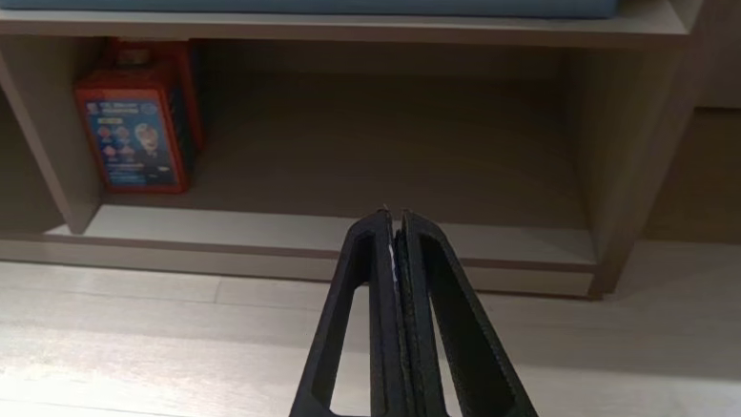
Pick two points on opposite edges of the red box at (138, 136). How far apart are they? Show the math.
Real span ≈ 19.3 cm
Opposite edges: (124, 69), (150, 191)
Apparent span = √((150 − 124)² + (191 − 69)²) = 125 px
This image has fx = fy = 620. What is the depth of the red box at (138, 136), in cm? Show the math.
Distance from the camera = focal length × real span / apparent span = 620 × 19.3 / 125 = 95.7 cm
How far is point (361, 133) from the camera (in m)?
1.105
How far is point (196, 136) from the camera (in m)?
1.059
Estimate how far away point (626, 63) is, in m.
0.807
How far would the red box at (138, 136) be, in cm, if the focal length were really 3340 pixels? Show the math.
Distance from the camera = focal length × real span / apparent span = 3340 × 19.3 / 125 = 515.7 cm
